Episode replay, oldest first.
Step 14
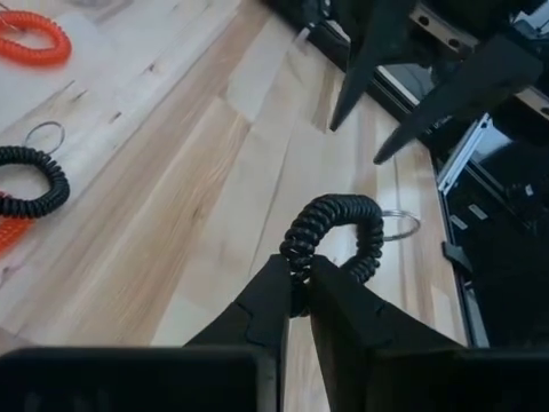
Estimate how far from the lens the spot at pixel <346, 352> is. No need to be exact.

0.07 m

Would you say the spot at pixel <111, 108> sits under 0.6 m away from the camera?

Yes

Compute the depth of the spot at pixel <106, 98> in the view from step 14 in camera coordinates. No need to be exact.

0.27 m

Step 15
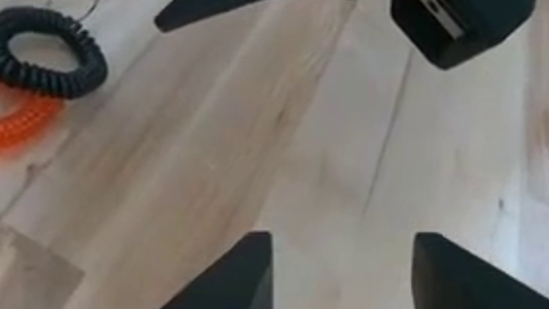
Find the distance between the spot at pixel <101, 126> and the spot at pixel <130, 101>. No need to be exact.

0.02 m

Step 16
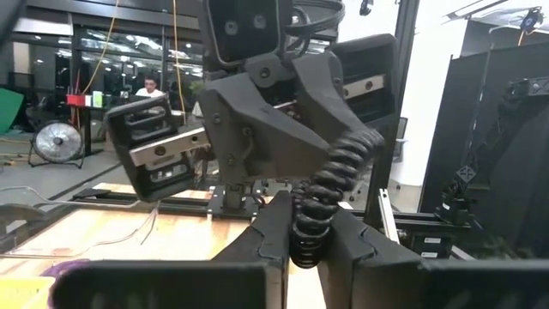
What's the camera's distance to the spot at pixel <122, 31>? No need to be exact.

3.89 m

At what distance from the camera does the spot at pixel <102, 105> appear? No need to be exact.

4.00 m

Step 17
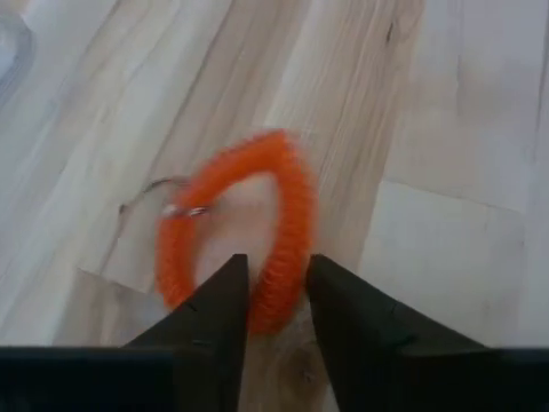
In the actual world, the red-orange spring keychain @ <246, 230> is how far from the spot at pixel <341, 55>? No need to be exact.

0.06 m

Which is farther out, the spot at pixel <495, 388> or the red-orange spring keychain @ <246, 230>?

The red-orange spring keychain @ <246, 230>

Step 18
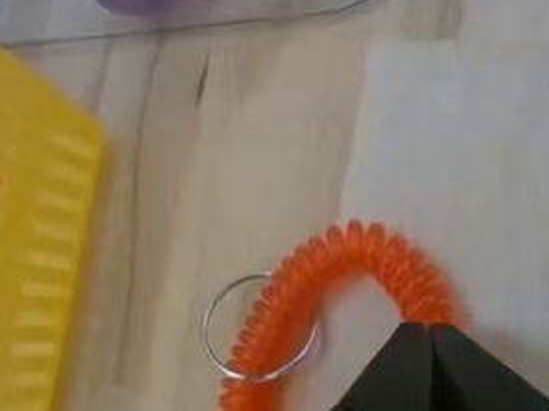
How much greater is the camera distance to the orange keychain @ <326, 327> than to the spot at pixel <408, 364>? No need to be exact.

0.05 m

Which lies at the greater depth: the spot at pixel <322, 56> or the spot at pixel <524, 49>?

The spot at pixel <322, 56>

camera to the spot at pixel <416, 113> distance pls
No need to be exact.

0.13 m

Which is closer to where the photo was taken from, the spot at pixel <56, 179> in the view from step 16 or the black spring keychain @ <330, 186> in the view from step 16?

The black spring keychain @ <330, 186> in the view from step 16

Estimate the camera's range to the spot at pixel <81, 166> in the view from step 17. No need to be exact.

0.11 m

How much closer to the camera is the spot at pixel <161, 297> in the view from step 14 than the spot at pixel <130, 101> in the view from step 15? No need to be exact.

0.04 m

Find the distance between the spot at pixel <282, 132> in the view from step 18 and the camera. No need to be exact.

0.15 m

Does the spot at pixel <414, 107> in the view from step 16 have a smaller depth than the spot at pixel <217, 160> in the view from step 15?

No

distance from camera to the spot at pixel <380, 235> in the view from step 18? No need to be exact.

0.13 m

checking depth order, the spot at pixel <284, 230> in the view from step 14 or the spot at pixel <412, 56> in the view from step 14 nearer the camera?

The spot at pixel <412, 56> in the view from step 14

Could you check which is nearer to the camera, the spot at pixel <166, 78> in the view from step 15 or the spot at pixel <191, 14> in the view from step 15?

The spot at pixel <191, 14> in the view from step 15

